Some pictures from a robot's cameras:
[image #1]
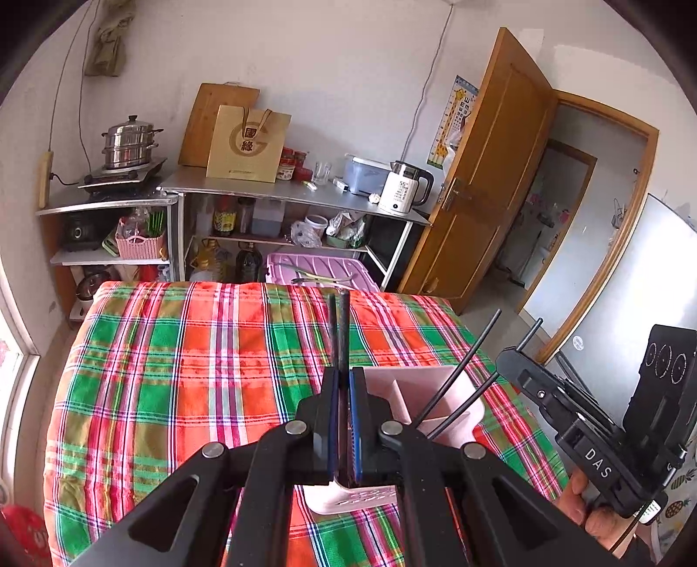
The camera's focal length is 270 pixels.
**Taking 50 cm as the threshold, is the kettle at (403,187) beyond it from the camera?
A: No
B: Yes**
B: Yes

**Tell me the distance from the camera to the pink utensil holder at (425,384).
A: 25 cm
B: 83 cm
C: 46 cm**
A: 25 cm

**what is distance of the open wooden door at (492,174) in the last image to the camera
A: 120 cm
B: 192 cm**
A: 120 cm

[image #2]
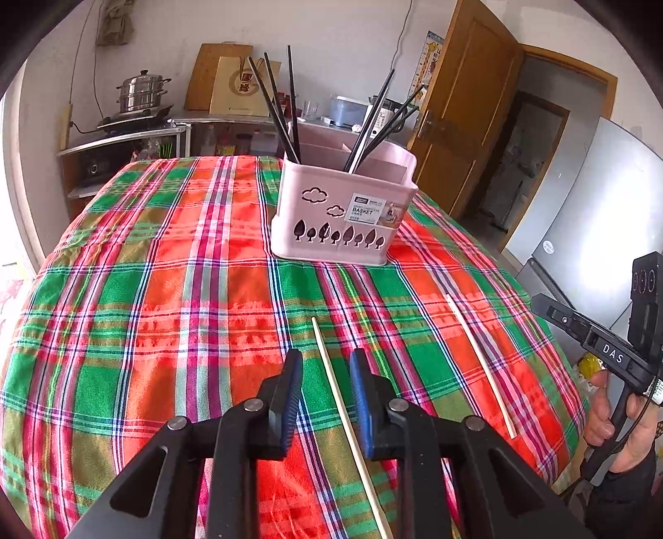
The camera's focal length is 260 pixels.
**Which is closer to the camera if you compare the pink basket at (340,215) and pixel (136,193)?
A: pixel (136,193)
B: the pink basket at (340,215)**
B: the pink basket at (340,215)

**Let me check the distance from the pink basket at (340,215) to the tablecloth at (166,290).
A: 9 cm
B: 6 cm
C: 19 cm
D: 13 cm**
C: 19 cm

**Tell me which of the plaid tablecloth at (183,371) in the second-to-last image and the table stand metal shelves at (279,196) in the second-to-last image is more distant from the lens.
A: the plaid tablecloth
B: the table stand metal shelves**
B: the table stand metal shelves

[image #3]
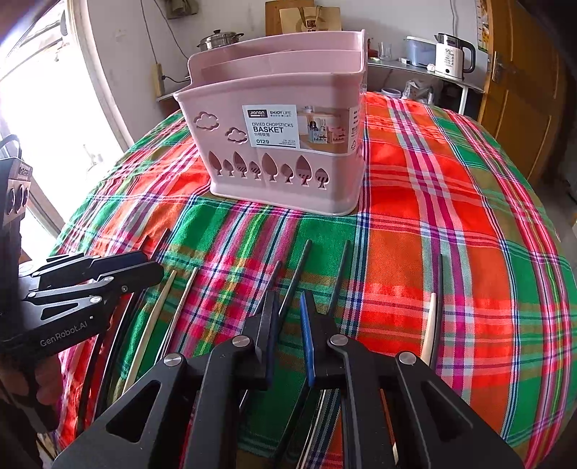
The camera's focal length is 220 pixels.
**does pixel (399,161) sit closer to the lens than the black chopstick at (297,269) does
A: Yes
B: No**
B: No

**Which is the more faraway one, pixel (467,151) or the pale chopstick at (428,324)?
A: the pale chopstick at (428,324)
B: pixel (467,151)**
B: pixel (467,151)

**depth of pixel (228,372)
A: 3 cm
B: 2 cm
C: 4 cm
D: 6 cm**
D: 6 cm

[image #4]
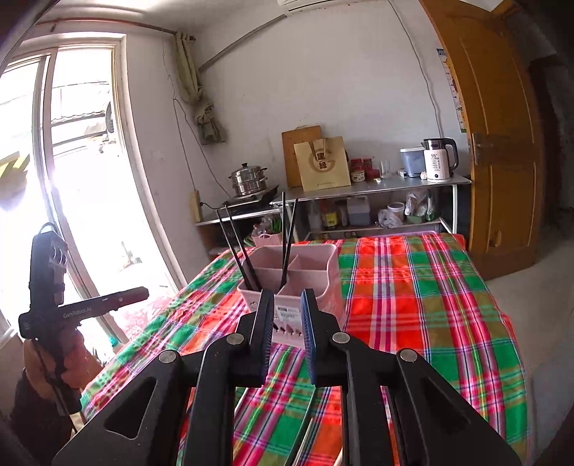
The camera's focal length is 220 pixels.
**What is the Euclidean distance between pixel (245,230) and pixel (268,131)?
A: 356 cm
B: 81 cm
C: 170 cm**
B: 81 cm

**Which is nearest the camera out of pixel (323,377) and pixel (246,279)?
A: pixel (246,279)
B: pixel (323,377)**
B: pixel (323,377)

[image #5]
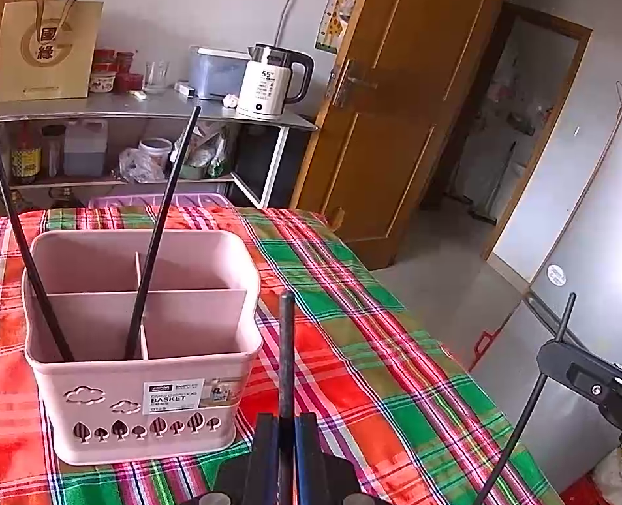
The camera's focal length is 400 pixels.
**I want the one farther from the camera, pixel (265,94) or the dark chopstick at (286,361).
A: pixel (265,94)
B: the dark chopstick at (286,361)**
A: pixel (265,94)

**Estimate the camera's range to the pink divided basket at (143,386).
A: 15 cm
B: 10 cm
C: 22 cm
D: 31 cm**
C: 22 cm

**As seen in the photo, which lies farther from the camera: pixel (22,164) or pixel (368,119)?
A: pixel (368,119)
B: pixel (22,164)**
A: pixel (368,119)

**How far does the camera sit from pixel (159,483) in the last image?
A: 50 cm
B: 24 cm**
B: 24 cm

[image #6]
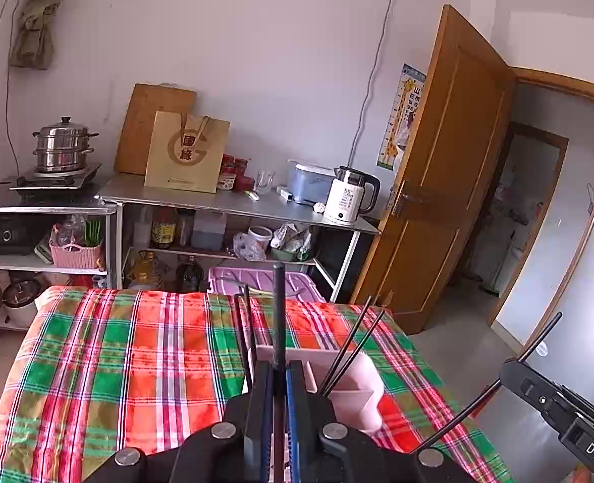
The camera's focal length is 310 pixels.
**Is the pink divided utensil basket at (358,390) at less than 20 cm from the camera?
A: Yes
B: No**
B: No

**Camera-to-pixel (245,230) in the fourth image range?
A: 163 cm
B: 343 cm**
A: 163 cm

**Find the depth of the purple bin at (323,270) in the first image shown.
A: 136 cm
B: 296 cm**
A: 136 cm

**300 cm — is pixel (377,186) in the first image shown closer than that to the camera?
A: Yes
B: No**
A: Yes

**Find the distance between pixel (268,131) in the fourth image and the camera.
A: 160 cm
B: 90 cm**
A: 160 cm

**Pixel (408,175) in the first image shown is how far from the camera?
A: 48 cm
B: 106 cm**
B: 106 cm

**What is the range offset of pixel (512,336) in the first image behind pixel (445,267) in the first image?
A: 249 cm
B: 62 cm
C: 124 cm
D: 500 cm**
B: 62 cm

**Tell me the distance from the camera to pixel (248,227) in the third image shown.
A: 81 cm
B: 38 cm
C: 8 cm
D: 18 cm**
D: 18 cm

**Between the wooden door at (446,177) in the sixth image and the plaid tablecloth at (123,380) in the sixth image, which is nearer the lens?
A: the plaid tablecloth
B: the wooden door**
A: the plaid tablecloth

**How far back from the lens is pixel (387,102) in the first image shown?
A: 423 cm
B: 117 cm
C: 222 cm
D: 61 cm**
B: 117 cm

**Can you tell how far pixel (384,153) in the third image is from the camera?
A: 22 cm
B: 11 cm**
A: 22 cm

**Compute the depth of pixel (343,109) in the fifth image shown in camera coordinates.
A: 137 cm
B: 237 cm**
A: 137 cm

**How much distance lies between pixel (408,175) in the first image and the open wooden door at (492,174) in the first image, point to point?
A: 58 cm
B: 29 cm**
A: 58 cm

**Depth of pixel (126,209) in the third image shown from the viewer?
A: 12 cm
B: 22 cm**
B: 22 cm

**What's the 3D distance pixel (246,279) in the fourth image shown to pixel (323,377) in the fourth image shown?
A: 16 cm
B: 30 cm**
B: 30 cm

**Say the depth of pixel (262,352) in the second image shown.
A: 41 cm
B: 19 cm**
B: 19 cm

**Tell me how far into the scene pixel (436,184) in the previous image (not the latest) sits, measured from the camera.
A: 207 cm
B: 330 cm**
B: 330 cm

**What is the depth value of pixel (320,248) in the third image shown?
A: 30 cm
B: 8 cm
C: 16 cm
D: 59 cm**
C: 16 cm

